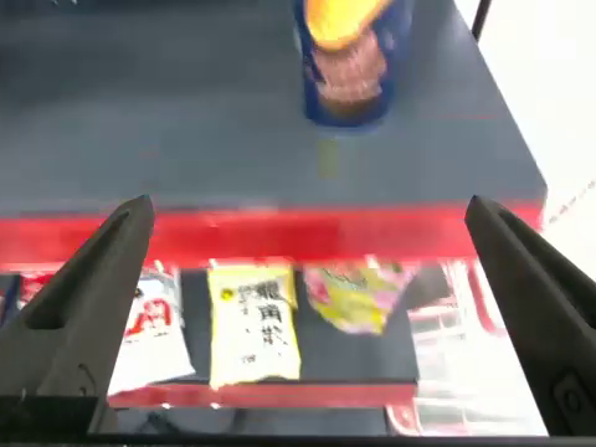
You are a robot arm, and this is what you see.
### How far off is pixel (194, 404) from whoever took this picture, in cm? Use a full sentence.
Measured from the camera, pixel (194, 404) is 71.0 centimeters away.

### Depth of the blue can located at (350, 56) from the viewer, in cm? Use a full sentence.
Along the camera's viewing axis, the blue can located at (350, 56) is 27.5 centimeters out.

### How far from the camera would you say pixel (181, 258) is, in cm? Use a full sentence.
Measured from the camera, pixel (181, 258) is 30.2 centimeters away.

